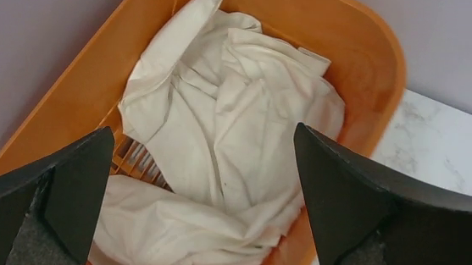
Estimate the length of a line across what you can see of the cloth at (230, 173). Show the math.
Physical size ≈ 23.4 cm
Edge pixels: (122, 120), (300, 208)
Size in pixels = √((300 − 122)² + (208 − 120)²) = 199 px
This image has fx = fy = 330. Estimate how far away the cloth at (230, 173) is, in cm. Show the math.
Depth = focal length × physical size / size in pixels = 330 × 23.4 / 199 = 38.8 cm
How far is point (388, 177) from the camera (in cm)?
8.8
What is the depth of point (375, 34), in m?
0.31
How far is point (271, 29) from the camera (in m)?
0.43
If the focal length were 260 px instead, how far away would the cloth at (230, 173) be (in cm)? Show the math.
Depth = focal length × physical size / size in pixels = 260 × 23.4 / 199 = 30.6 cm
